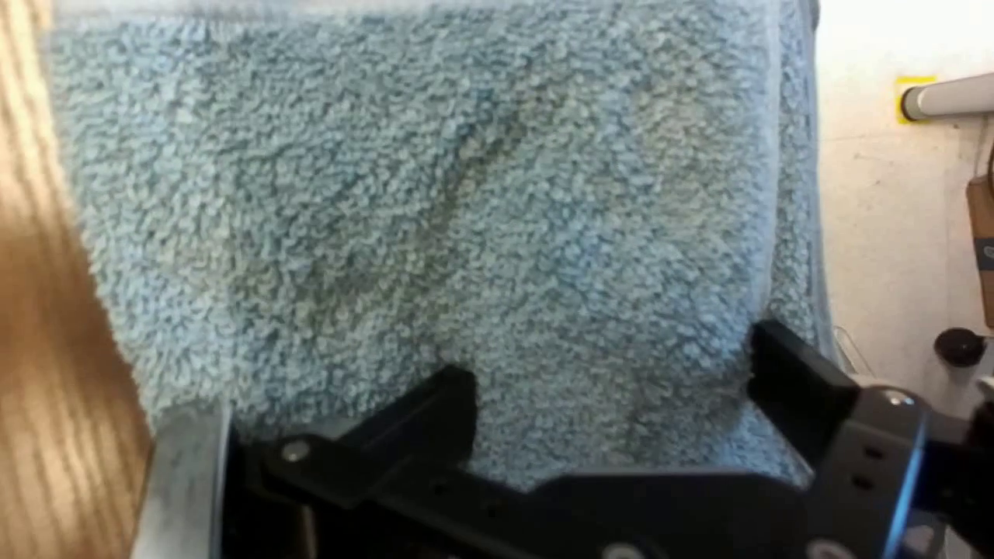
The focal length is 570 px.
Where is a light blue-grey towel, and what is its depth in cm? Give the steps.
Location: (466, 179)
Opposite edges: (86, 243), (818, 243)
Size in the image = 818 − 86 = 732 px
Physical size ≈ 17.4 cm
Depth = focal length × physical size ÷ size in the image = 570 × 17.4 ÷ 732 = 13.5 cm
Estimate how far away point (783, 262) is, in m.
0.151
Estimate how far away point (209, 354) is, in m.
0.125
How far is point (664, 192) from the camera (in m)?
0.141
